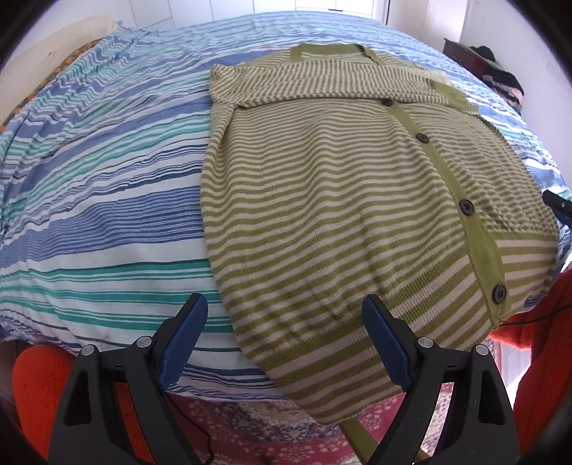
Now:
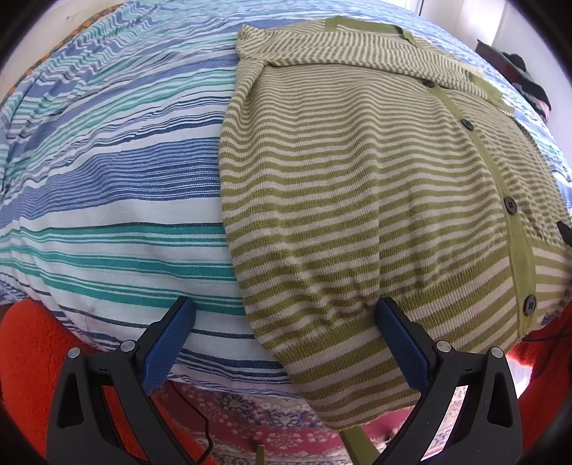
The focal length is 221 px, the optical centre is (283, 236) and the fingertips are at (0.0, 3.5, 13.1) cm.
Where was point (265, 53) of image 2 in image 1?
[235, 94]
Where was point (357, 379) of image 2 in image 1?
[333, 379]
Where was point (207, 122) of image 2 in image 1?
[189, 172]
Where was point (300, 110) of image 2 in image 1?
[265, 153]
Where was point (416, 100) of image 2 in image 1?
[372, 124]
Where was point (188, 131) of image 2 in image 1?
[174, 181]
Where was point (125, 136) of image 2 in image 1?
[119, 185]
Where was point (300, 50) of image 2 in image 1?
[266, 88]
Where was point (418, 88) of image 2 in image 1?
[376, 109]
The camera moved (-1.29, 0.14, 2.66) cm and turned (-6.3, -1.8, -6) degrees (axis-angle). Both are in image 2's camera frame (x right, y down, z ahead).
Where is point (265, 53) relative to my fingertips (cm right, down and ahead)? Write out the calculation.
In image 1: (235, 94)
Lens distortion: too large to triangulate
Depth by eye ≈ 20.0 cm
Right of the camera ≈ -2.2 cm
Down from the camera ≈ -22.4 cm
Offset = (right, down, depth) − fingertips = (-2.2, -22.4, 20.0) − (0.0, 3.5, 13.1) = (-2.2, -25.9, 6.9) cm
Between the fingers? no
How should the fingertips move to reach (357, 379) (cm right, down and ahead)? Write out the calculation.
In image 1: (333, 379)
Lens distortion: too large to triangulate
Depth by eye ≈ 8.6 cm
Right of the camera ≈ 3.6 cm
Down from the camera ≈ 6.8 cm
Offset = (right, down, depth) − fingertips = (3.6, 6.8, 8.6) − (0.0, 3.5, 13.1) = (3.6, 3.3, -4.5) cm
Between the fingers? no
